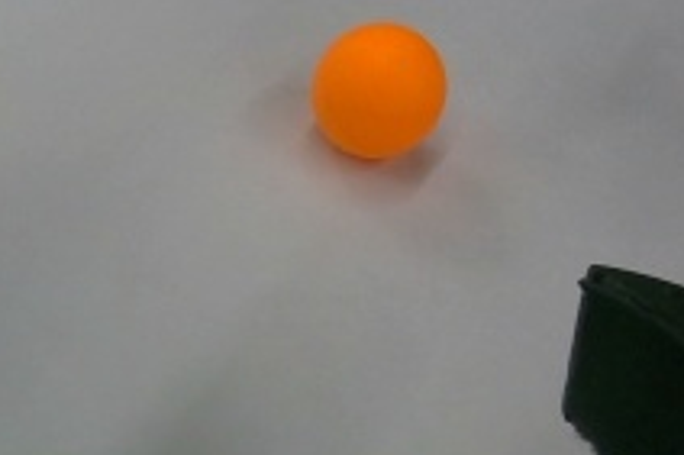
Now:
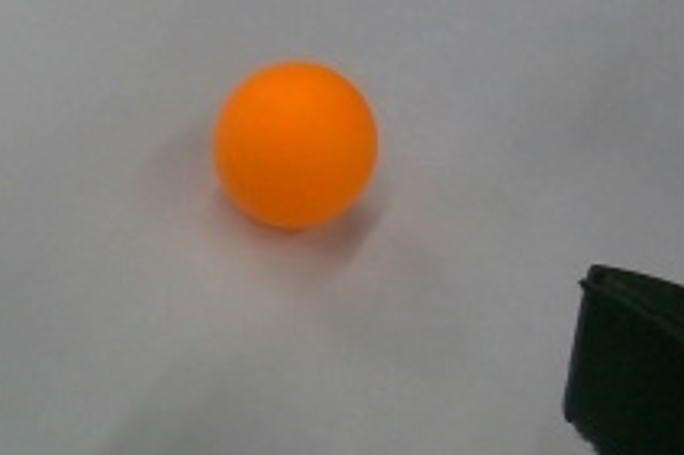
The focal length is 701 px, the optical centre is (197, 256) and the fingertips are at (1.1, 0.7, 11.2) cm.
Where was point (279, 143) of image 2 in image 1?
[369, 85]
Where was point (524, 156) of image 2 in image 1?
[565, 115]
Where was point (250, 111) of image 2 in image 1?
[343, 62]
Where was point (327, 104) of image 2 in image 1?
[407, 59]
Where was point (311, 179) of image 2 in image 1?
[394, 115]
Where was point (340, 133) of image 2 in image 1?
[417, 83]
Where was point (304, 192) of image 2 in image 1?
[387, 125]
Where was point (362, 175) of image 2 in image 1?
[434, 118]
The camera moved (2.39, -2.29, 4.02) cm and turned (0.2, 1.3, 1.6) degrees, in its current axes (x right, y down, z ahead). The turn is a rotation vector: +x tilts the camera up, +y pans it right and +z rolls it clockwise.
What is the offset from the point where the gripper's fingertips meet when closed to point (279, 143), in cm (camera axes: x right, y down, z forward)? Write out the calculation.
In image 1: (369, 85)
Lens distortion: small
Corrected for the turn = (369, 85) rotated by (-0.2, -1.3, -1.6) degrees = (347, 84)
Shift in x = 347 - 279 = 68 px
Pixels from centre = 347 - 197 = 150 px
Depth = (focal length * move right - pixels from centre * move ahead) / shift = (701 * 2.39 - 150 * 4.02) / 68 = (1675.39 - 603) / 68 = 1072.39 / 68 = 15.8 cm
Right of the camera = (x - centre x) * depth / focal length = (279 - 197) * 15.8 / 701 = 1.8 cm
Down from the camera = (y - centre y) * depth / focal length = (143 - 256) * 15.8 / 701 = -2.5 cm
Offset = (right, down, depth) - fingertips = (1.8, -2.5, 15.8) - (1.1, 0.7, 11.2) = (0.7, -3.2, 4.6) cm
Is that point where the fingertips would close? no
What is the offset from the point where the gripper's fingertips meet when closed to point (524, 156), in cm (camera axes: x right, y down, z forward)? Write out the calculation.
In image 1: (565, 115)
Lens distortion: small
Corrected for the turn = (565, 115) rotated by (-0.2, -1.3, -1.6) degrees = (541, 109)
Shift in y = 109 - 156 = -47 px
Pixels from centre = 109 - 256 = -147 px
Depth = (focal length * move down - pixels from centre * move ahead) / shift = (701 * (-2.29) - (-147) * 4.02) / (-47) = (-1605.29 - (-590.94)) / (-47) = -1014.35 / (-47) = 21.6 cm
Right of the camera = (x - centre x) * depth / focal length = (524 - 197) * 21.6 / 701 = 10.1 cm
Down from the camera = (y - centre y) * depth / focal length = (156 - 256) * 21.6 / 701 = -3.1 cm
Offset = (right, down, depth) - fingertips = (10.1, -3.1, 21.6) - (1.1, 0.7, 11.2) = (9.0, -3.8, 10.4) cm
Is that point where the fingertips would close? no
